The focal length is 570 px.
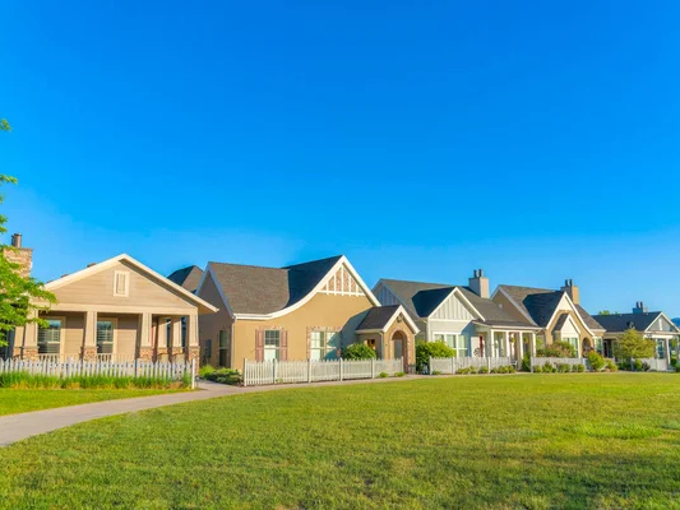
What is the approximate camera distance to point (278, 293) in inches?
1240

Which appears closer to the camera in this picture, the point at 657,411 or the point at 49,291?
the point at 657,411

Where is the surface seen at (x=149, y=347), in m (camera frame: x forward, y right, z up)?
(24.71, -8.28, -4.04)

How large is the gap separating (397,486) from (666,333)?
57053 millimetres

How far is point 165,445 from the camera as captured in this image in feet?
27.8

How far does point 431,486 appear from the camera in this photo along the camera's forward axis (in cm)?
605

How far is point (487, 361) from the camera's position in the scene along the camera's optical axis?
34770 mm

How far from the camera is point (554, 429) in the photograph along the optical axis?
9745 mm

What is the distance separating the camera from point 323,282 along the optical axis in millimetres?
31313

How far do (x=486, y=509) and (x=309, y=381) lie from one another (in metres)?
20.1

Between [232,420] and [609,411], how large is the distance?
8.05 m

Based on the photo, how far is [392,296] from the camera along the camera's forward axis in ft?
123

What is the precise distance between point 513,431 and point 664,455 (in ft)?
8.12

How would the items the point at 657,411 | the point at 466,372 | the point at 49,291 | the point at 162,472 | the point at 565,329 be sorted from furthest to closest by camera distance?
the point at 565,329
the point at 466,372
the point at 49,291
the point at 657,411
the point at 162,472

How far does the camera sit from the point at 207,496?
227 inches

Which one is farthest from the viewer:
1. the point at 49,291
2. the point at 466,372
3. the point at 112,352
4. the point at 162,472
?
the point at 466,372

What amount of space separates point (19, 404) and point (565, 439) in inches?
500

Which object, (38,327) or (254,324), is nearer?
(38,327)

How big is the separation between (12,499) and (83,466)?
1449 mm

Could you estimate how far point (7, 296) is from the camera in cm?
2020

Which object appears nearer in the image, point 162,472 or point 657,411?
point 162,472

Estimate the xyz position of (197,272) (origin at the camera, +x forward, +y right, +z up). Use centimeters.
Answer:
(3660, -922, -112)

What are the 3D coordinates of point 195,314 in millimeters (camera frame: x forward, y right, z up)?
(26241, -6669, -2751)
